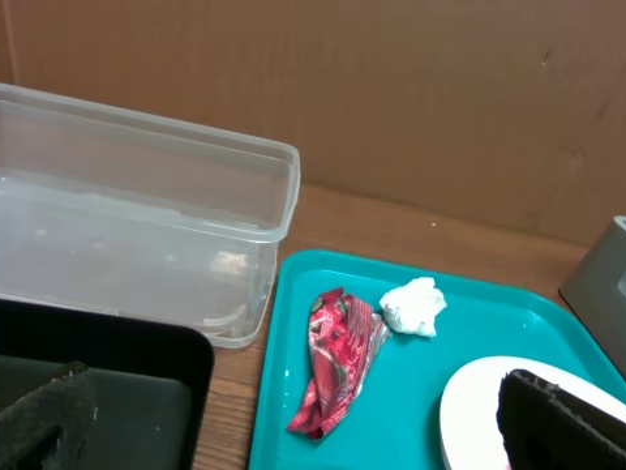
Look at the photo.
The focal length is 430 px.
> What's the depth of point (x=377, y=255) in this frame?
49.0 cm
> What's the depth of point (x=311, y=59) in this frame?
54.2 cm
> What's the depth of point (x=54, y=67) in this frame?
57.2 cm
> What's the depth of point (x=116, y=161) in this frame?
42.9 cm
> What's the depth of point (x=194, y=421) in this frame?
24.3 cm
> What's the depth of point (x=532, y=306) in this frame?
44.8 cm
